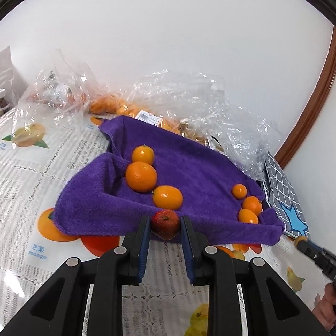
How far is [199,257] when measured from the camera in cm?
7.1

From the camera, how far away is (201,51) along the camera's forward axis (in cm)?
37.0

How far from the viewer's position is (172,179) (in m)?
0.253

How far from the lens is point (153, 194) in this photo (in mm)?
185

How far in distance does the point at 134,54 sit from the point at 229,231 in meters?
0.464

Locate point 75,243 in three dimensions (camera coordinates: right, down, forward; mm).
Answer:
(-82, 66, 113)

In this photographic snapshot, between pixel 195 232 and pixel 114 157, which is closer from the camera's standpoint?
pixel 195 232

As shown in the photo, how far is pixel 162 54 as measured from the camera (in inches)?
14.32

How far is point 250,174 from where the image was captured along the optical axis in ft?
1.191

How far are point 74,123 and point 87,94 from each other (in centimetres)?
6.9

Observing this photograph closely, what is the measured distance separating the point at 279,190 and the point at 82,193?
0.532 meters

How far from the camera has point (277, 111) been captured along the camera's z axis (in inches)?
20.48

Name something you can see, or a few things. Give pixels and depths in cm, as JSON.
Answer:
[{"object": "small red apple", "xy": [165, 223], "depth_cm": 10.9}, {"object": "purple towel", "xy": [193, 170], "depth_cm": 30.8}]

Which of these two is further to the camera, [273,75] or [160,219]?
[273,75]

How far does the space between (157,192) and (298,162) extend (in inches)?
29.01

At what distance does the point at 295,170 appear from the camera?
0.574 metres

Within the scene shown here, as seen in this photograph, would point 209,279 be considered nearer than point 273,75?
Yes

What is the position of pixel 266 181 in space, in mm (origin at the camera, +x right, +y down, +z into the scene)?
(296, 35, 413)
